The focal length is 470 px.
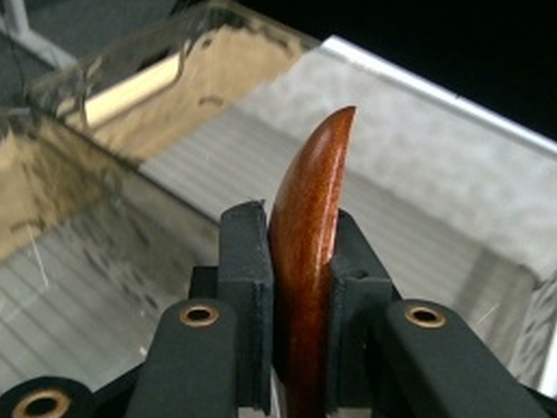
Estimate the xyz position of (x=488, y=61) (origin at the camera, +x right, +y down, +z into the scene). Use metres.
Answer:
(0.327, -0.231, 0.763)

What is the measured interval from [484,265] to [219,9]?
22.9 cm

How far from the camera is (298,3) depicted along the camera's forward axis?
99.8cm

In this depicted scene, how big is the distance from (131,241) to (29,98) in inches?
3.37

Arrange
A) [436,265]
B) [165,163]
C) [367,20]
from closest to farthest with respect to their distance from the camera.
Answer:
[436,265] < [165,163] < [367,20]

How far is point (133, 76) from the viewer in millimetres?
275

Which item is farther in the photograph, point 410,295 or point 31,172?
point 410,295

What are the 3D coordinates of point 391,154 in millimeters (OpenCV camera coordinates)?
(70, -34, 301)

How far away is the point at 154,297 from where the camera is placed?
0.725 ft

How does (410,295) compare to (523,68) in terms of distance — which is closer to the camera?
(410,295)

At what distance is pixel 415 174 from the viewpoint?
0.30m

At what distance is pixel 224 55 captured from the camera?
330 millimetres

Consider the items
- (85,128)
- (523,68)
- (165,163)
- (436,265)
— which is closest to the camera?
(85,128)

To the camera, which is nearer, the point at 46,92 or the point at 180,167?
the point at 46,92

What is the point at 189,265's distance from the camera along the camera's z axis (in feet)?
0.59

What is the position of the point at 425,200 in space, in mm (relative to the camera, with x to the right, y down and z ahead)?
(92, -5, 305)

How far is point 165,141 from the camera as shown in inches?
12.39

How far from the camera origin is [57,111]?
23.6 centimetres

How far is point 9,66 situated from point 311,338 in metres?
1.69

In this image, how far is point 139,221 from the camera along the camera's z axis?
18.3 centimetres

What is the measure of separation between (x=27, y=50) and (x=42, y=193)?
1549 mm

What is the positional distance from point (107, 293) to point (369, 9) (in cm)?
80.6

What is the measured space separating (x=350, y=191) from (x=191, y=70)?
135 mm
